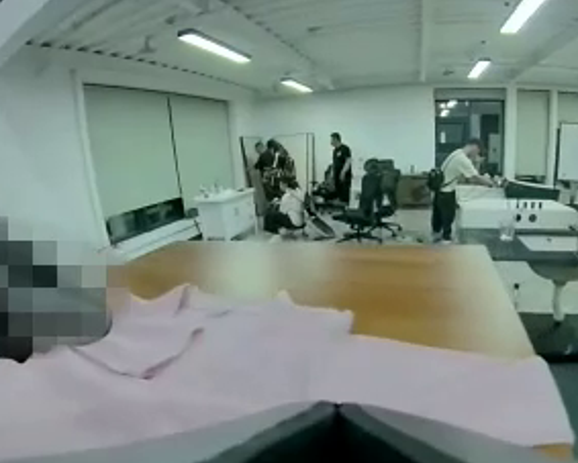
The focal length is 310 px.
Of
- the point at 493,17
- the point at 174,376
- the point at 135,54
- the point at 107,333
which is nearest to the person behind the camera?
the point at 174,376

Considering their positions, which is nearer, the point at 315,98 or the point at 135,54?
the point at 135,54

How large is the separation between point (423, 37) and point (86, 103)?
14.232ft

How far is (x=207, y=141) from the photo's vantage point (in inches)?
237.74

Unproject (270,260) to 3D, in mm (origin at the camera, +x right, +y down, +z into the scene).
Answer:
(-46, 70, 763)

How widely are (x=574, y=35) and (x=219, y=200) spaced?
5.267 metres

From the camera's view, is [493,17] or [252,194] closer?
[493,17]

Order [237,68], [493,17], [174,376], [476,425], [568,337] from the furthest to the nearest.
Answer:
[237,68] > [493,17] > [568,337] > [174,376] > [476,425]

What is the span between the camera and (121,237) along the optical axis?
4.327 m

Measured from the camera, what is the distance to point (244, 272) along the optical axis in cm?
70.7

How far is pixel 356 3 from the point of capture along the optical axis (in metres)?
2.807

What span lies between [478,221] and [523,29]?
2661 millimetres

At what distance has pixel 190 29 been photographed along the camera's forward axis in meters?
2.666

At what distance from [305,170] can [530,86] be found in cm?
475.3

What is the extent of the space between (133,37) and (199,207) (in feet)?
8.078

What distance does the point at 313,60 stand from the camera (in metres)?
4.839

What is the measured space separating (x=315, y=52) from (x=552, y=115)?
177.24 inches

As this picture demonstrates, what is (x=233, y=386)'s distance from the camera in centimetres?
33.1

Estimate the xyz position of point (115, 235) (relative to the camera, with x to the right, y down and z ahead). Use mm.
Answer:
(-2484, 34, 4224)

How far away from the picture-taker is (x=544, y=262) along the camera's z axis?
1040mm

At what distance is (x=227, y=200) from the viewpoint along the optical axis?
471.4cm

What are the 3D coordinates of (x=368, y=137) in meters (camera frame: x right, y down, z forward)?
(1.483, -1.816, 5.643)

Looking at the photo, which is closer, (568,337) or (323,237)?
(568,337)
